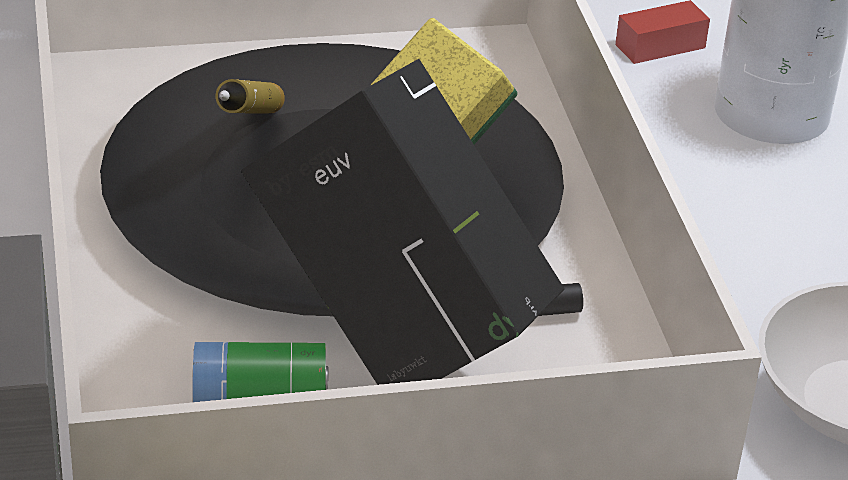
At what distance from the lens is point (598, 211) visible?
1064mm

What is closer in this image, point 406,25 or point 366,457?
point 366,457

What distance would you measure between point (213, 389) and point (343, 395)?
95 millimetres

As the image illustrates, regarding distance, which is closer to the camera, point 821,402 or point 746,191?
point 821,402

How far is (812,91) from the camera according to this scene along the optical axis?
43.64 inches

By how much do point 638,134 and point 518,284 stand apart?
146mm

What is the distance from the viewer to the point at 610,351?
973mm

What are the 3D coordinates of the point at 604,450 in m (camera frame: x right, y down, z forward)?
(0.081, 0.094, 0.882)

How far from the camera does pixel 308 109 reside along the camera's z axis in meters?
1.119

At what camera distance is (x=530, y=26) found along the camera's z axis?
3.945 ft

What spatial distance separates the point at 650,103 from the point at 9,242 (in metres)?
0.487

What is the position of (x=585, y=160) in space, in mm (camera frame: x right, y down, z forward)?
(90, -44, 1100)

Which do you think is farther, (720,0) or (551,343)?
(720,0)

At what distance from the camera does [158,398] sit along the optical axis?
93.1cm

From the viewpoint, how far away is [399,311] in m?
0.890

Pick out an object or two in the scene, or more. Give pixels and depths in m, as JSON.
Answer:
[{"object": "block", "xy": [662, 31], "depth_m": 1.181}, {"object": "battery", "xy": [256, 369], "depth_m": 0.905}]

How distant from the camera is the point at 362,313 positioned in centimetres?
89.8

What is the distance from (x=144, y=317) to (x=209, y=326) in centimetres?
3.3
